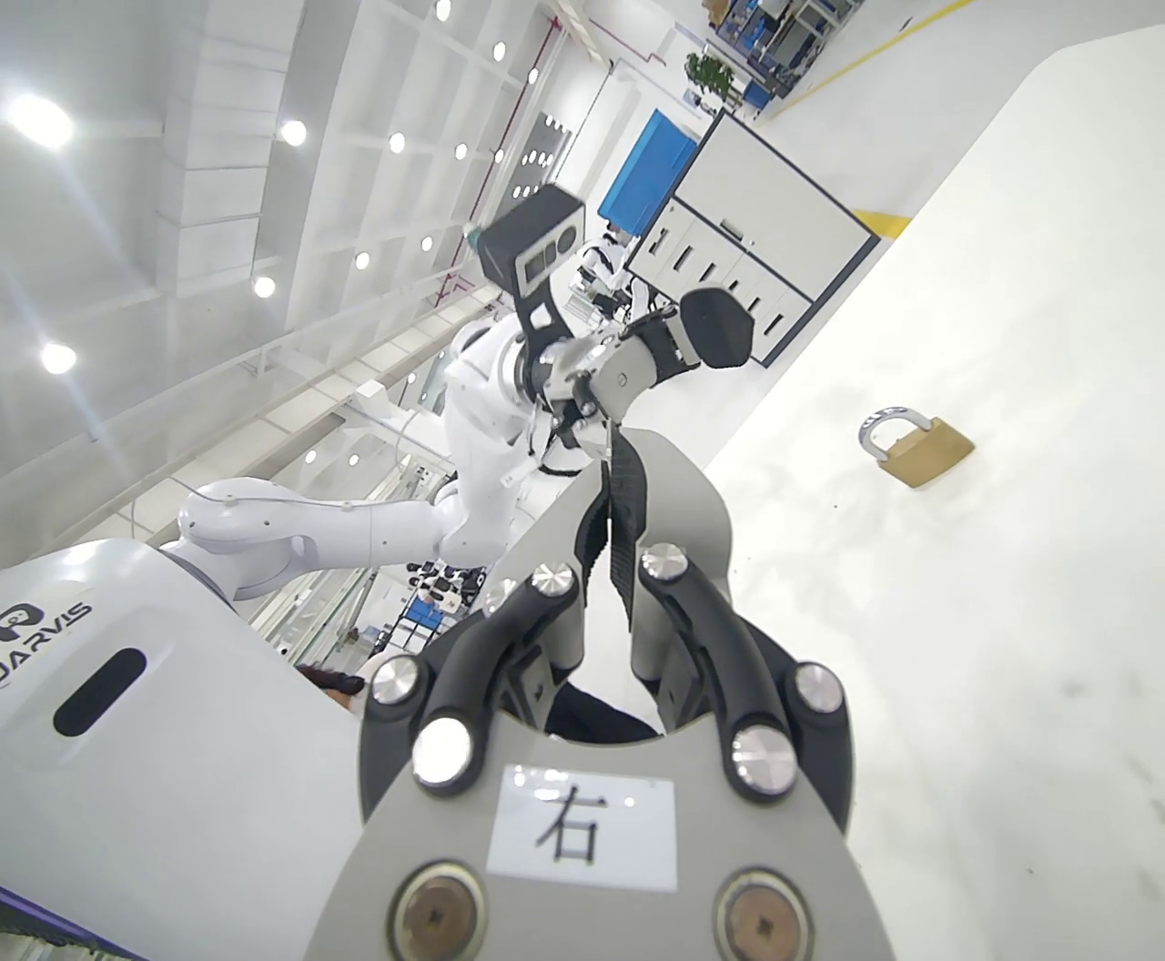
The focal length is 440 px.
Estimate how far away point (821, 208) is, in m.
1.75
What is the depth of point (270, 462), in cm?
400.0
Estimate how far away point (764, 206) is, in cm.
177.4
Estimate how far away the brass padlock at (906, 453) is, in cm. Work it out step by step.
Real size ≈ 4.1 cm
Opposite edges: (892, 475), (930, 419)
Apparent size = √((930 − 892)² + (475 − 419)²) = 68 px
Depth = focal length × real size / apparent size = 440 × 4.1 / 68 = 26.5 cm
